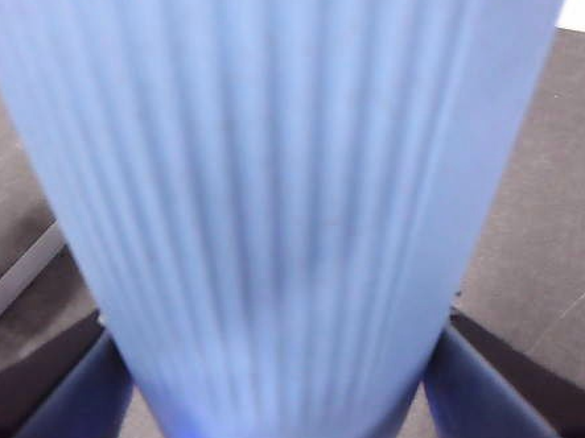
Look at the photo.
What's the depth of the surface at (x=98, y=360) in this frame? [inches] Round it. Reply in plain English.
In this image, the depth of the surface at (x=98, y=360) is roughly 4 inches.
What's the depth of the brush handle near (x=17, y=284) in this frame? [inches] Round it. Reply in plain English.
In this image, the depth of the brush handle near (x=17, y=284) is roughly 19 inches.
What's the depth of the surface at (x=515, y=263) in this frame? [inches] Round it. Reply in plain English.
In this image, the depth of the surface at (x=515, y=263) is roughly 20 inches.
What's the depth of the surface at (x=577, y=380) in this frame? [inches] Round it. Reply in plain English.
In this image, the depth of the surface at (x=577, y=380) is roughly 17 inches.
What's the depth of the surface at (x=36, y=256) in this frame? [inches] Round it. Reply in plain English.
In this image, the depth of the surface at (x=36, y=256) is roughly 19 inches.
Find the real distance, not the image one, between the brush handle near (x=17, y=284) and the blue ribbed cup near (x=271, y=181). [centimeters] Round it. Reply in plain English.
The distance of the brush handle near (x=17, y=284) from the blue ribbed cup near (x=271, y=181) is about 47 centimeters.
